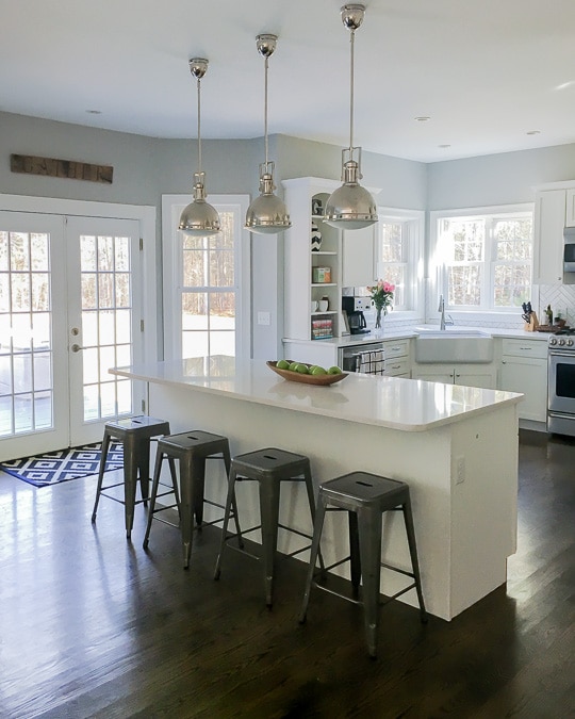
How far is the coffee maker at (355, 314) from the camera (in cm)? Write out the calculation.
Opposite edges: (348, 295), (359, 334)
Physical size ~ 39.5 cm
Size in pixels = sqrt((359 - 348)**2 + (334 - 295)**2) = 41 px
Focal length ~ 700 px
Depth = focal length * physical size / size in pixels = 700 * 39.5 / 41 = 674.4 cm
